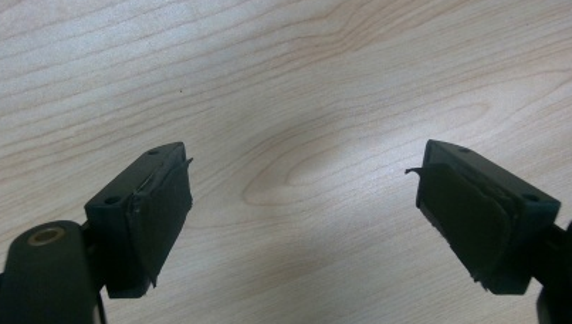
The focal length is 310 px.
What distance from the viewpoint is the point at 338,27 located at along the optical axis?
0.460 ft

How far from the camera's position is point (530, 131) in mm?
154

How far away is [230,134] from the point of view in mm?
142

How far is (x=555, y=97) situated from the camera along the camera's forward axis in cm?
15.4

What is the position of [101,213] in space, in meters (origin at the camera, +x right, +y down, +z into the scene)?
(-0.040, 0.011, 0.066)

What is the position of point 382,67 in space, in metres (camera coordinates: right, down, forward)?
(0.045, -0.044, 0.144)

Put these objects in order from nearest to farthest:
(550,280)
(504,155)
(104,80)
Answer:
(550,280) → (104,80) → (504,155)

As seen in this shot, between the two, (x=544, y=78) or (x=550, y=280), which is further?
(x=544, y=78)

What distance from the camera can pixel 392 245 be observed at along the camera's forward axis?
15.5 centimetres

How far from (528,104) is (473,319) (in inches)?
4.51

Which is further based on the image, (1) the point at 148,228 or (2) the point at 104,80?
(2) the point at 104,80

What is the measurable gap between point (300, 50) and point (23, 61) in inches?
4.70

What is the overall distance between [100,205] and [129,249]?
12 millimetres

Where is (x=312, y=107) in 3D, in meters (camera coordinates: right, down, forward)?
(0.012, -0.025, 0.143)

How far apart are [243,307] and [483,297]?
12.6 centimetres

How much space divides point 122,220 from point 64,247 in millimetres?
12

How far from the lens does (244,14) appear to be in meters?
0.14

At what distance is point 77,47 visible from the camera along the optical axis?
131 mm

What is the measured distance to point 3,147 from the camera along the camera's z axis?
13.3cm

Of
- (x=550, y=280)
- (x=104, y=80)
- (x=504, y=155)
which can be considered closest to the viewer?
(x=550, y=280)

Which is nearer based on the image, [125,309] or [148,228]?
[148,228]

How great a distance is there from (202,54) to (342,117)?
0.229 feet

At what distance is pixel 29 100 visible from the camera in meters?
0.13
